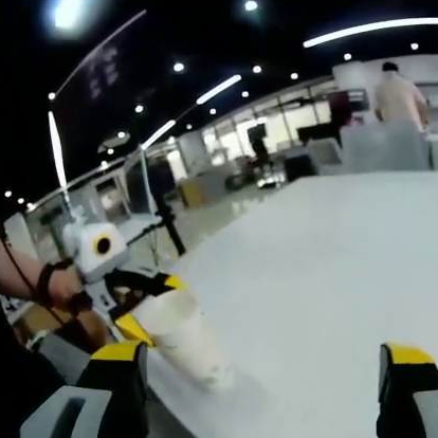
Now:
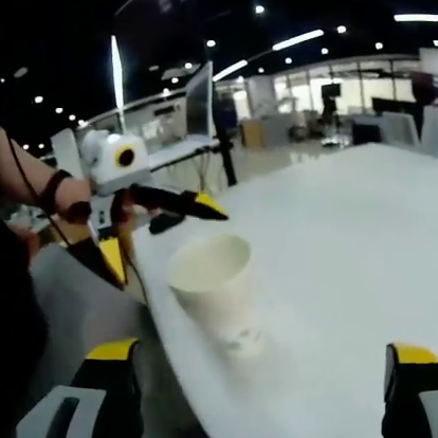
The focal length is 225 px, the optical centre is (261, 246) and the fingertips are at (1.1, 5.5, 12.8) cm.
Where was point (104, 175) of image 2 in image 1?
[87, 264]
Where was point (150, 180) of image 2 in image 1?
[127, 263]
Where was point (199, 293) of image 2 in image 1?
[171, 334]
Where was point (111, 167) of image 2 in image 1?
[92, 256]
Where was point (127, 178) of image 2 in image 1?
[107, 264]
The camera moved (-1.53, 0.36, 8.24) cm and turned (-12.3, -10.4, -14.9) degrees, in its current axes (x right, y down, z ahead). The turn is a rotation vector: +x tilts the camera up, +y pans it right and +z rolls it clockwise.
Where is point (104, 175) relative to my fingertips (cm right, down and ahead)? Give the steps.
Match in image 1: (87, 264)
Lens distortion: too large to triangulate
Estimated depth ≈ 20.3 cm
Right of the camera ≈ -18.1 cm
Down from the camera ≈ -8.3 cm
From the fingertips = (right, down, depth) - fingertips = (-18.1, -8.3, 20.3) - (1.1, 5.5, 12.8) = (-19.2, -13.8, 7.5) cm
If I closed now, would that point be between the fingertips? no
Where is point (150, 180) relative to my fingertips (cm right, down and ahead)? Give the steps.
Match in image 1: (127, 263)
Lens distortion: too large to triangulate
Estimated depth ≈ 26.6 cm
Right of the camera ≈ -14.8 cm
Down from the camera ≈ -8.9 cm
From the fingertips = (right, down, depth) - fingertips = (-14.8, -8.9, 26.6) - (1.1, 5.5, 12.8) = (-15.9, -14.4, 13.8) cm
If I closed now, would that point be between the fingertips? no
